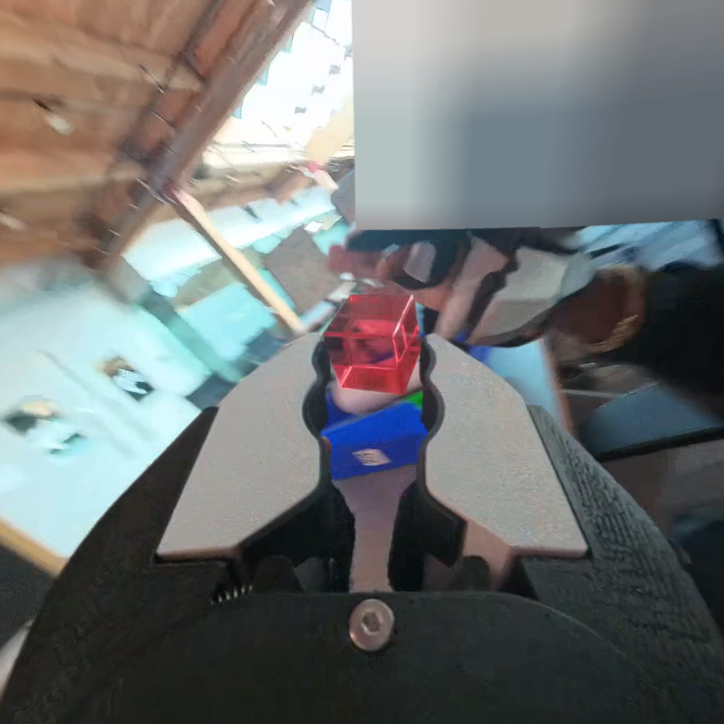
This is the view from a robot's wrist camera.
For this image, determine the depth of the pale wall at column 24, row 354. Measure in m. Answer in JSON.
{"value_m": 4.447}
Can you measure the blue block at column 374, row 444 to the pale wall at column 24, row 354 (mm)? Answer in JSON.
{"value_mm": 5499}
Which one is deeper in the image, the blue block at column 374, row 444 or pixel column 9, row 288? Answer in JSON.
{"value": "pixel column 9, row 288"}
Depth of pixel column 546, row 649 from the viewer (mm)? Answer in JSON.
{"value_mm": 46}
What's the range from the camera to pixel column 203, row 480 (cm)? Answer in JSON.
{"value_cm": 7.5}
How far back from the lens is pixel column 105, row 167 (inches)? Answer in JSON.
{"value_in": 162.3}
